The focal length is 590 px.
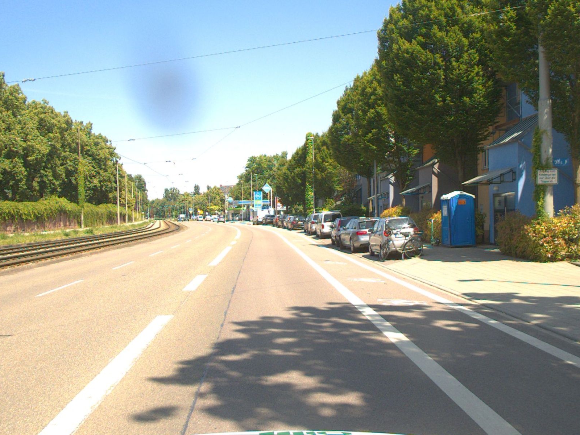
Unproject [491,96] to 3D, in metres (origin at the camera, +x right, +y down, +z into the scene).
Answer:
(8.69, -4.96, 25.49)

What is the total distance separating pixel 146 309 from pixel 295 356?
4.01 metres

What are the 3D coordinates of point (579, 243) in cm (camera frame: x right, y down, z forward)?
(852, 74, 1750)

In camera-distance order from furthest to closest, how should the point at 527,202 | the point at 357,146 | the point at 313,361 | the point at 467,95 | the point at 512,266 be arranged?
the point at 357,146 → the point at 467,95 → the point at 527,202 → the point at 512,266 → the point at 313,361

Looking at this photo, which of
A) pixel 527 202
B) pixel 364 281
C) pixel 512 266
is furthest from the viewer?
pixel 527 202

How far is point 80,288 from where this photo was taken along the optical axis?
13.0 metres

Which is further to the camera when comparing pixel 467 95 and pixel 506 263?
pixel 467 95

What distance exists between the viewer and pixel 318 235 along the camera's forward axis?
147ft

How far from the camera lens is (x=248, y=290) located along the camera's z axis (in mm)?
11796

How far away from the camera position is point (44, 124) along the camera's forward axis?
7023 cm

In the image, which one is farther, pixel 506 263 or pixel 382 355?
pixel 506 263

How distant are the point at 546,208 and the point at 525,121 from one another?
3.92 meters

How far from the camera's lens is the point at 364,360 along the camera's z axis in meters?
6.34

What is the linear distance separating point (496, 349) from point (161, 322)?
451 cm

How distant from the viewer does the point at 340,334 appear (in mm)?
7751

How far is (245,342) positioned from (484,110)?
23027 mm

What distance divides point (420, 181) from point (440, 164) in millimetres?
2739

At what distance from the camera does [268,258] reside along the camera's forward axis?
20971mm

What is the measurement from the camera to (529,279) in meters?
14.2

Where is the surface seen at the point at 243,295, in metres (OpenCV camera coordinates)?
(-0.89, 1.41, 11.10)

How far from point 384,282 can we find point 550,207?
36.7ft

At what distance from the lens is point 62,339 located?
7.45 meters

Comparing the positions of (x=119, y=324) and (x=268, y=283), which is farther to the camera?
(x=268, y=283)
